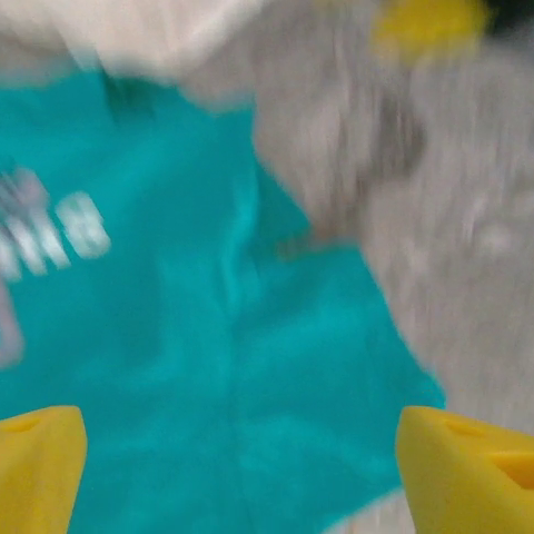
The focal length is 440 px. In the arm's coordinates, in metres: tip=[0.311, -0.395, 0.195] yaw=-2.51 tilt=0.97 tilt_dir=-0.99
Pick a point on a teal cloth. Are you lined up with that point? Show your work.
Teal cloth: at (241, 377)
Going straight down, the gripper lands at: (220, 486)
Error right in the image ≈ 0.013 m
Error up in the image ≈ 0.061 m
Image right, in the arm's axes = (cos(yaw), sin(yaw)) = (cos(-2.51), sin(-2.51)) = (-0.807, -0.590)
Image up, in the arm's axes = (-sin(yaw), cos(yaw)) = (0.590, -0.807)
Move = error right × image right + error up × image up = 0.013 × (-0.807, -0.590) + 0.061 × (0.590, -0.807) = (0.025, -0.057) m
Goal = tip + move = (0.311, -0.395) + (0.025, -0.057) = (0.336, -0.452) m
Distance to move = √(0.025² + (-0.057)²) = 0.062 m
Lined up (within 0.02 m)? 0.062 ≥ 0.02, so no
